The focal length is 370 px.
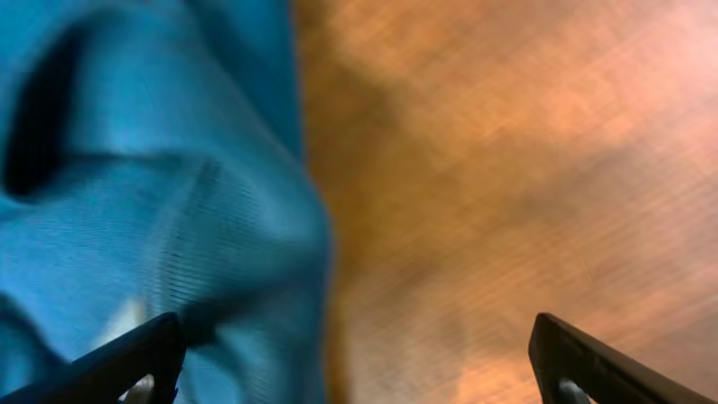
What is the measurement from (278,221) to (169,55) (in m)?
0.055

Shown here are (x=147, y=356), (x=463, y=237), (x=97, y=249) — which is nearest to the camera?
(x=147, y=356)

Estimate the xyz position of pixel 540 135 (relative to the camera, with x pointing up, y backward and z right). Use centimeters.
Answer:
(2.2, -11.8, 5.9)

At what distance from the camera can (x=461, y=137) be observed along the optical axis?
0.408 feet

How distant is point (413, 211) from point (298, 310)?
0.053 meters

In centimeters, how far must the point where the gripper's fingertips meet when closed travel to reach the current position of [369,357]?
5.1

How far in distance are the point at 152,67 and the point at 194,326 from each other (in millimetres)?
71

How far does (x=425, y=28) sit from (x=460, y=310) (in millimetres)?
99

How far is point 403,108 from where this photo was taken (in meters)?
0.129

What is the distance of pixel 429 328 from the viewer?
13.2 cm

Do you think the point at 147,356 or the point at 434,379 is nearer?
the point at 147,356

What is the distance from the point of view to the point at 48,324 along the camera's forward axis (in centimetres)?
11.7

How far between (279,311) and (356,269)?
4.4 cm

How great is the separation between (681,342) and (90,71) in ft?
0.643

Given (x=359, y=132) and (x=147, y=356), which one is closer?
(x=147, y=356)

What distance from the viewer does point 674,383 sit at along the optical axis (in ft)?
0.200

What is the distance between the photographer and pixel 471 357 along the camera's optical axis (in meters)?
0.129

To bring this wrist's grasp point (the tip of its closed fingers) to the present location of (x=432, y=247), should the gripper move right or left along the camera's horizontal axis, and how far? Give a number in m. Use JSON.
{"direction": "right", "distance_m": 0.027}

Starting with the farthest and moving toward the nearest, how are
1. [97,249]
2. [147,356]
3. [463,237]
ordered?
[463,237], [97,249], [147,356]

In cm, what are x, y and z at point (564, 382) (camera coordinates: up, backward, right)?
(-4.0, -8.1, 4.6)

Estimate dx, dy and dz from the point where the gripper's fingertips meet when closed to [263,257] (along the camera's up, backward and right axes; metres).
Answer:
(0.019, -0.002, -0.025)

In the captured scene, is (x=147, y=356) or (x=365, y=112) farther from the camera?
(x=365, y=112)

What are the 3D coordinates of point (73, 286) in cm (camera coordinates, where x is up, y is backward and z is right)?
(-2.6, -11.1, -8.8)

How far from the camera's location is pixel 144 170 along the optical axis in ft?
0.333

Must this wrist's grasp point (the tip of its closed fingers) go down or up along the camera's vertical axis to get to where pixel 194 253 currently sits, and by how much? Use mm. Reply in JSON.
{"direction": "up", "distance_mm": 20}

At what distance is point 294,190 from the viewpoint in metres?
0.097

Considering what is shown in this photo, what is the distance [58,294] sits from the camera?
113mm
